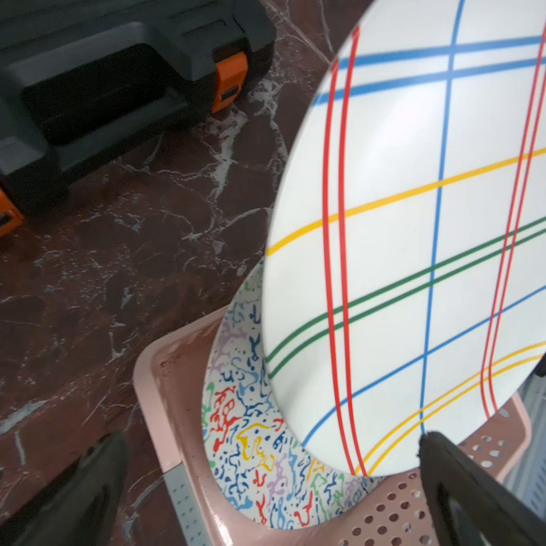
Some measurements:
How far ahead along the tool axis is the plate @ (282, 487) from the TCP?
3.3 in forward.
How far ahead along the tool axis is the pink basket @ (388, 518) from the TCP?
2.9 in forward.
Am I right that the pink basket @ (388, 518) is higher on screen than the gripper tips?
No.
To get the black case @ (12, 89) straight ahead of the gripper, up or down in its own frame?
The gripper should go up.
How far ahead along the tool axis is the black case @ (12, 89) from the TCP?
6.5 in forward.
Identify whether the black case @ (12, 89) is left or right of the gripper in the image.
Going by the photo, left.
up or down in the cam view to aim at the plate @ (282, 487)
In the picture, down.
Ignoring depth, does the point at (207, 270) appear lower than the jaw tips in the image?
No.
